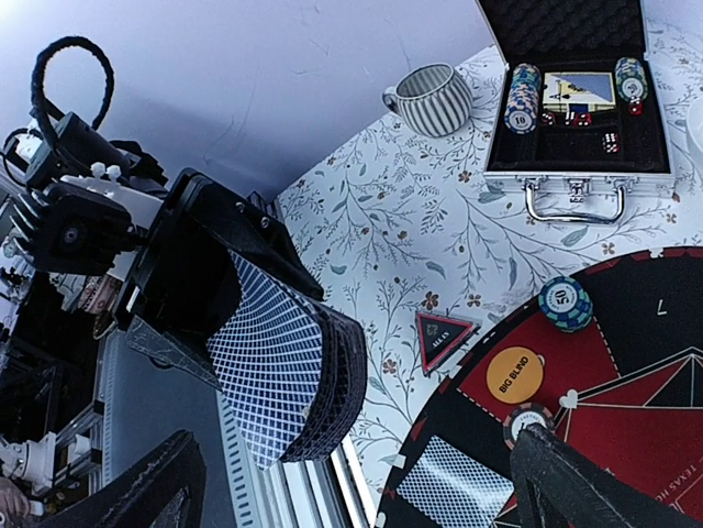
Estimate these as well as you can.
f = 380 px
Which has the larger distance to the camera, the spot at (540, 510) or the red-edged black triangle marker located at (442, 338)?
the red-edged black triangle marker located at (442, 338)
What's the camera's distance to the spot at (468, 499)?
24.8cm
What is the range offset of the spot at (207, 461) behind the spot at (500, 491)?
17.3cm
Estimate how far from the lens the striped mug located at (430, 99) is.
42.5cm
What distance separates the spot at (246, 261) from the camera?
15.4cm
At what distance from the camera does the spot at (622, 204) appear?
28.0cm
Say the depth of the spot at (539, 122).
38.3cm
